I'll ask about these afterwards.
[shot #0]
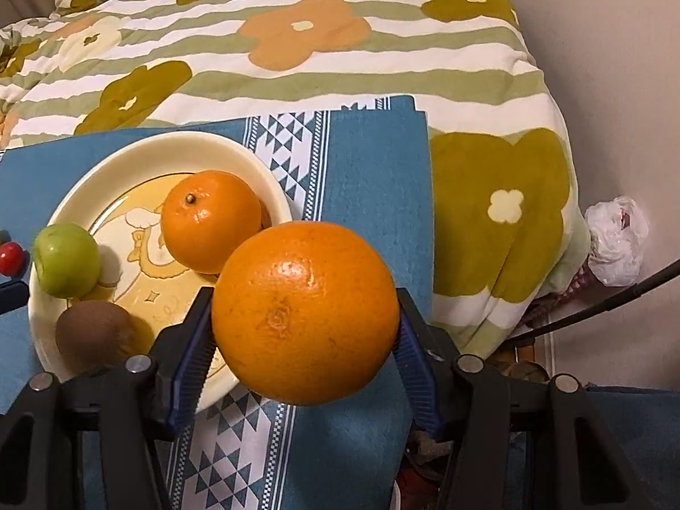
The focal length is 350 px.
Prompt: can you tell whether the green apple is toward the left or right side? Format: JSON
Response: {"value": "left"}

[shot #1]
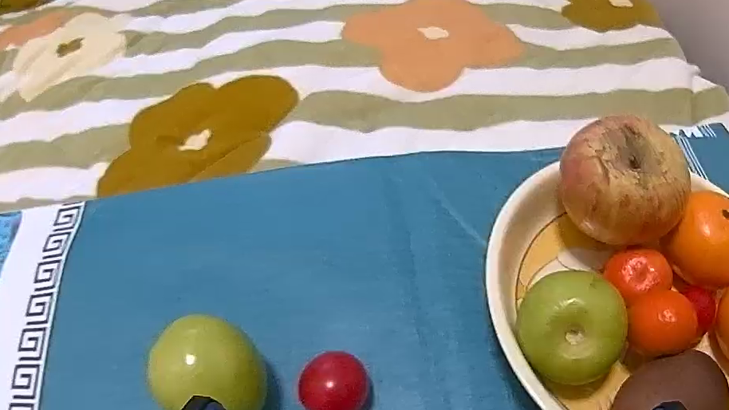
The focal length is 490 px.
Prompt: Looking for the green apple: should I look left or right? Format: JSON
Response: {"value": "right"}

